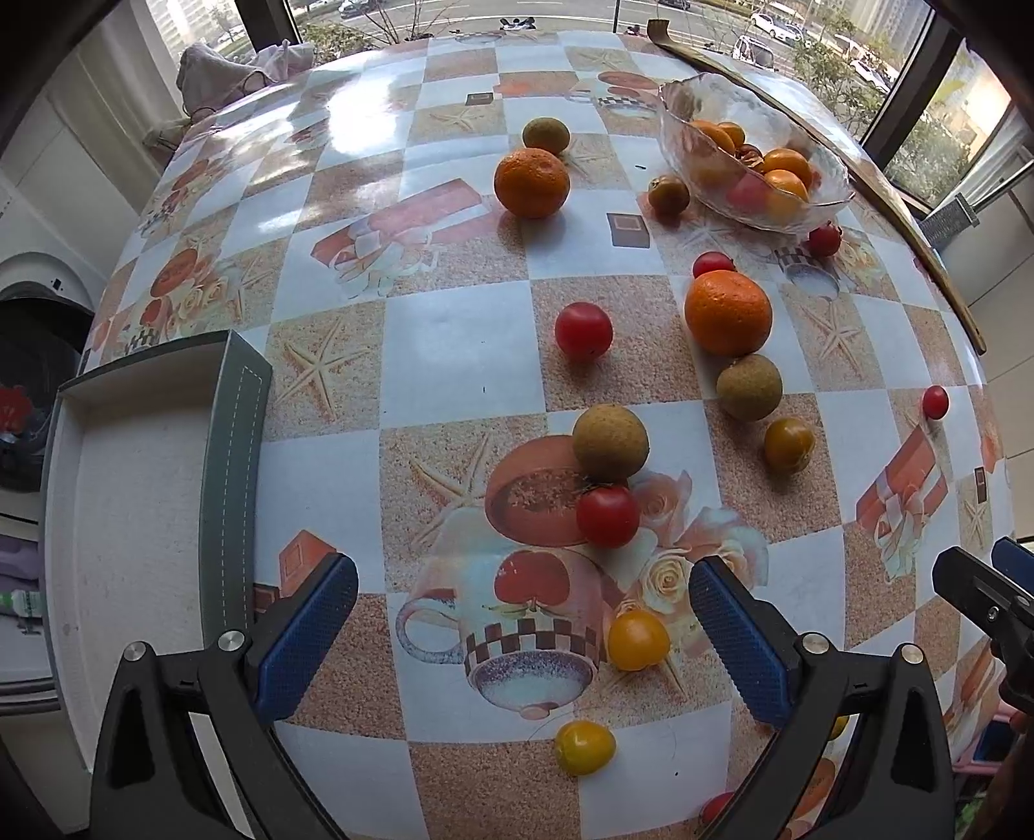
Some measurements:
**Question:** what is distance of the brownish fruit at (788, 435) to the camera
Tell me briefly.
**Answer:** About 130mm from the camera.

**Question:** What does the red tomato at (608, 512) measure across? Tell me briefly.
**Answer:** Best guess: 21mm.

